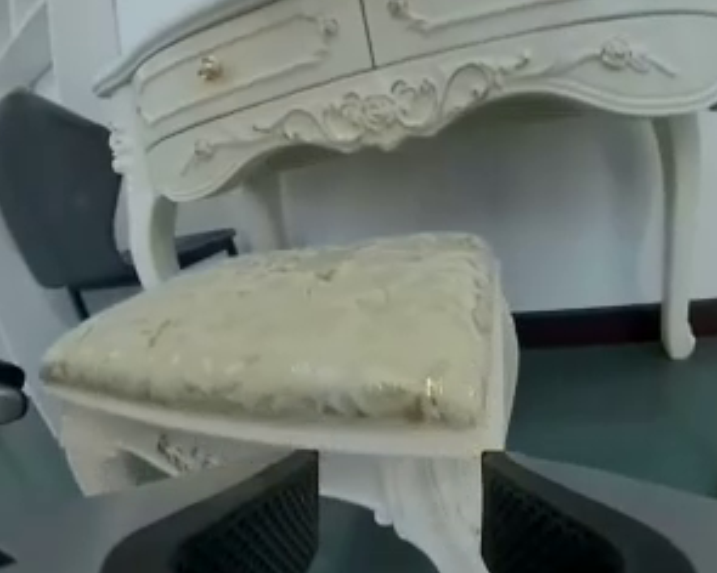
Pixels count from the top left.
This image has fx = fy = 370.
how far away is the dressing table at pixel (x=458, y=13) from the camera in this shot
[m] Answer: Approximately 0.307 m.
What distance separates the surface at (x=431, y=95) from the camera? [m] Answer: Approximately 0.348 m.
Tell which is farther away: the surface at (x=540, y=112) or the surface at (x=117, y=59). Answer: The surface at (x=540, y=112).
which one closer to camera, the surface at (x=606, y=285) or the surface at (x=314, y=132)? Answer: The surface at (x=314, y=132).
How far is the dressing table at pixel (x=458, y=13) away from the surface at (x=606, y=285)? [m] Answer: Approximately 0.680 m.
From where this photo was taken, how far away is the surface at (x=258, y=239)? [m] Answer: Approximately 0.902 m.
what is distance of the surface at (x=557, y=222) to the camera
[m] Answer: Approximately 0.713 m.
